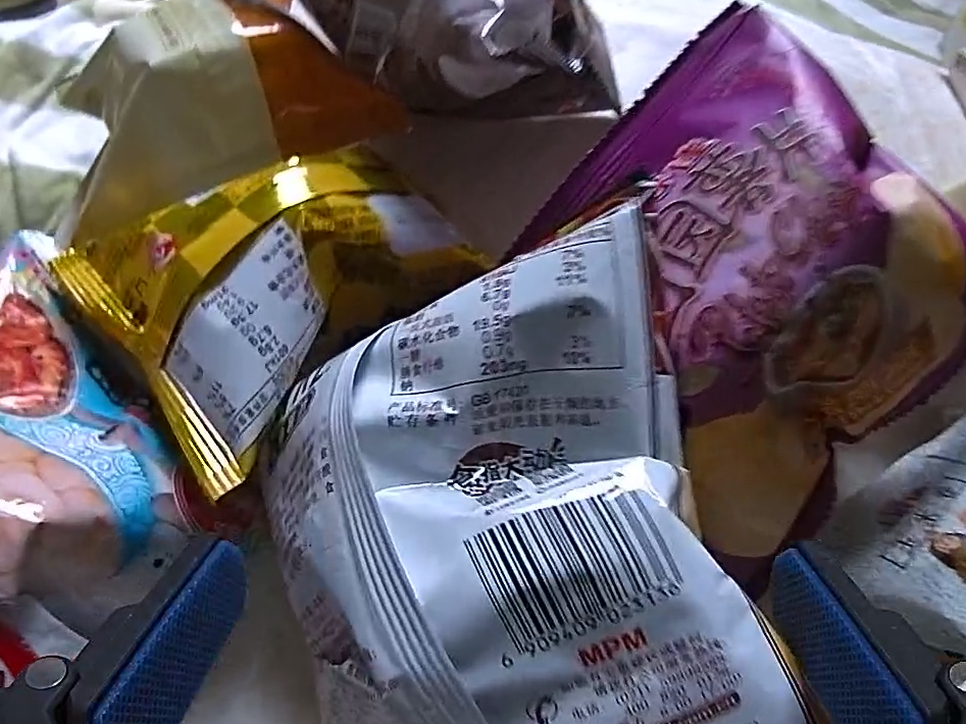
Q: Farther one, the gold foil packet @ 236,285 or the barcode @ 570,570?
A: The gold foil packet.
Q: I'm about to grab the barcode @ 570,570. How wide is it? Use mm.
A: 28 mm.
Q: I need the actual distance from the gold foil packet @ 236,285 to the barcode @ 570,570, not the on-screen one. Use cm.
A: 9.3 cm.
